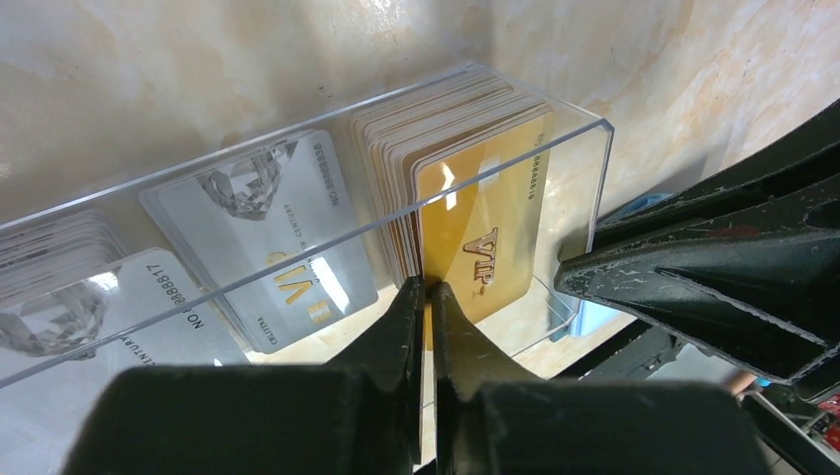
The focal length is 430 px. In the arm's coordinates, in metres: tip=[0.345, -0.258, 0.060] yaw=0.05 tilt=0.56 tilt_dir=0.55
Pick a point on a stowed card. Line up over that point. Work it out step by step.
Stowed card: pixel (261, 207)
Where the gripper would land: (396, 254)
Offset right in the image ~ -0.043 m
Offset up in the image ~ 0.029 m
Image right, in the arm's axes = (cos(yaw), sin(yaw)) = (cos(0.05), sin(0.05)) = (0.999, 0.050)
Image up, in the arm's axes = (-sin(yaw), cos(yaw)) = (-0.050, 0.999)
Move = offset right * image right + offset up * image up = -0.043 * (0.999, 0.050) + 0.029 * (-0.050, 0.999) = (-0.044, 0.027) m
Target = tip + move = (0.345, -0.258) + (-0.044, 0.027) = (0.301, -0.231) m
Length of the move = sqrt((-0.044)**2 + 0.027**2) = 0.052 m
Lined up before the move (within 0.02 m)? 0.052 >= 0.02, so no
